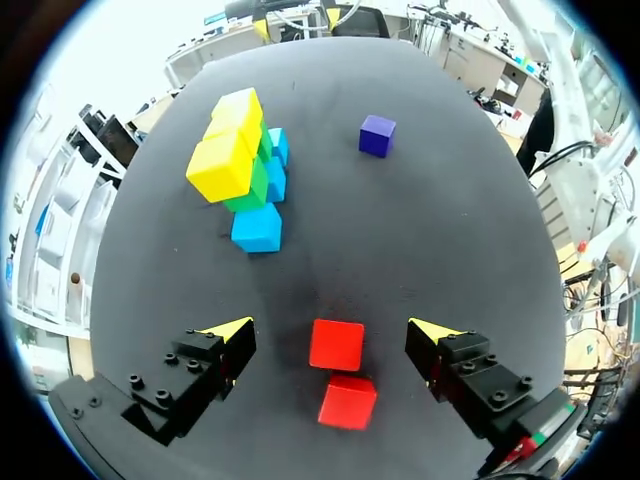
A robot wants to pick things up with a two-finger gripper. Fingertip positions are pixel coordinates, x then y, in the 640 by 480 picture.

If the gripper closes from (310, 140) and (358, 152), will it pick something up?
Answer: No

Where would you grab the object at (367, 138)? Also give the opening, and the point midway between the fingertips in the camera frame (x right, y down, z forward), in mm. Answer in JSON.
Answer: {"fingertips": [[353, 134], [400, 149]], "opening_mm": 53, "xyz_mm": [50, -110, 203]}

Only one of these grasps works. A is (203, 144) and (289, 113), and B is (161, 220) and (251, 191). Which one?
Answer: A

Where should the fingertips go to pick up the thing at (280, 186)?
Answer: [[190, 184], [293, 137]]

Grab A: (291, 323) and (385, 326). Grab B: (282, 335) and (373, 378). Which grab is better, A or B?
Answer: A

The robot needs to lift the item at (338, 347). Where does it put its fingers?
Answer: [[300, 339], [374, 344]]

